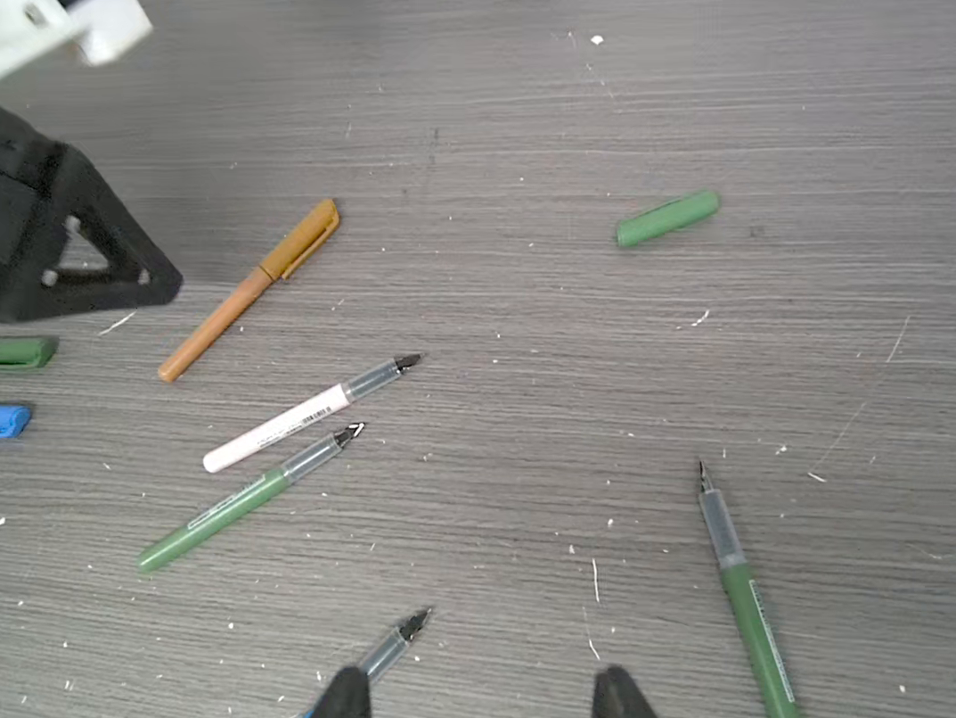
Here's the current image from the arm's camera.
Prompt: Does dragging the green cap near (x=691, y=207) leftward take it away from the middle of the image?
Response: no

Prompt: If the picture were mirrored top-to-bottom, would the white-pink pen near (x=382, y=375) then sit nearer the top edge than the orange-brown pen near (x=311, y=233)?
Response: yes

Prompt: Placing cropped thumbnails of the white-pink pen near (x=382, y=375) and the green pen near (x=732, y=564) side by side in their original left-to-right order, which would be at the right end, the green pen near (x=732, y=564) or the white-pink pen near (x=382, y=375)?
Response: the green pen

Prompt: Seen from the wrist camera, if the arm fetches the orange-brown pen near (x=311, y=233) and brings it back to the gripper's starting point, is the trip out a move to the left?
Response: yes

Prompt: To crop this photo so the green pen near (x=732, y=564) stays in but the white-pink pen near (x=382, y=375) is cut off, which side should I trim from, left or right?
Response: left

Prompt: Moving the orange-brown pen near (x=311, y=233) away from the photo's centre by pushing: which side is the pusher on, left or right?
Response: right

